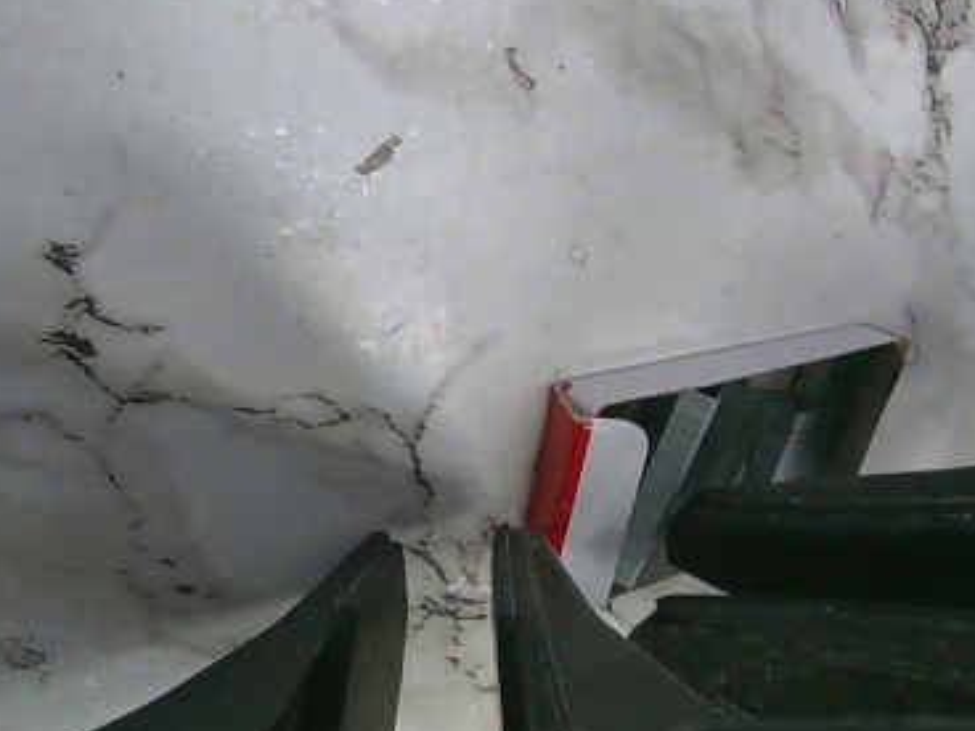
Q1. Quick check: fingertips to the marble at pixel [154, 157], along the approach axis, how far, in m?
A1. 0.006 m

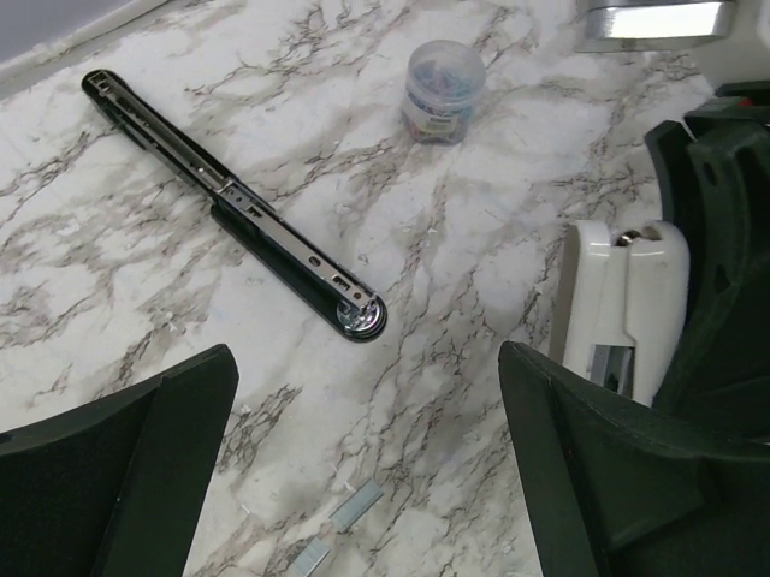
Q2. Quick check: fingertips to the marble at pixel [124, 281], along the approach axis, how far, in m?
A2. 0.134 m

